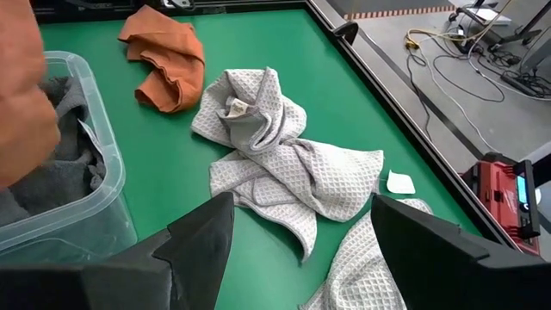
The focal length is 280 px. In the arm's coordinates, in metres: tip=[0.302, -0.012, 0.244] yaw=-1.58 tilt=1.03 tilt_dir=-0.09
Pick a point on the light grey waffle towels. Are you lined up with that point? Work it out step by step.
Light grey waffle towels: at (284, 164)
Where the gripper would land, going straight down: below the picture
Offset right in the picture ≈ 0.023 m
Offset up in the picture ≈ 0.173 m
Picture right, in the arm's axes = (cos(yaw), sin(yaw)) = (cos(-1.58), sin(-1.58)) = (-0.009, -1.000)
Picture up, in the arm's axes = (-sin(yaw), cos(yaw)) = (1.000, -0.009)
Move = offset right × picture right + offset up × picture up = 0.023 × (-0.009, -1.000) + 0.173 × (1.000, -0.009) = (0.173, -0.025) m
New position = tip + move = (0.302, -0.012) + (0.173, -0.025) = (0.475, -0.037) m
Distance to move = √(0.173² + (-0.025)²) = 0.175 m
Lined up (within 0.02 m)? 0.175 ≥ 0.02, so no
